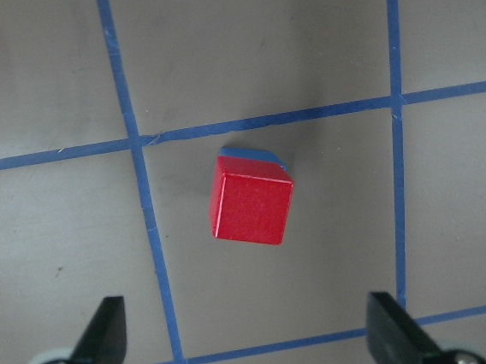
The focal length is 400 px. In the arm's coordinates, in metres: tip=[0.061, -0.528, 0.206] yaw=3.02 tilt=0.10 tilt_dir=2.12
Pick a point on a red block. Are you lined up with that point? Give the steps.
Red block: pixel (251, 197)
Spot straight below the gripper: (221, 212)
Gap right in the image ≈ 0.021 m
Gap up in the image ≈ 0.010 m
Image right, in the arm's axes = (cos(yaw), sin(yaw)) = (cos(3.02), sin(3.02)) = (-0.993, 0.121)
Image up, in the arm's axes = (-sin(yaw), cos(yaw)) = (-0.121, -0.993)
Move = gap right × image right + gap up × image up = 0.021 × (-0.993, 0.121) + 0.010 × (-0.121, -0.993) = (-0.022, -0.007) m
New position = tip + move = (0.061, -0.528) + (-0.022, -0.007) = (0.039, -0.535) m
Length of the move = √((-0.022)² + (-0.007)²) = 0.023 m
Lined up (within 0.02 m)? 0.023 ≥ 0.02, so no
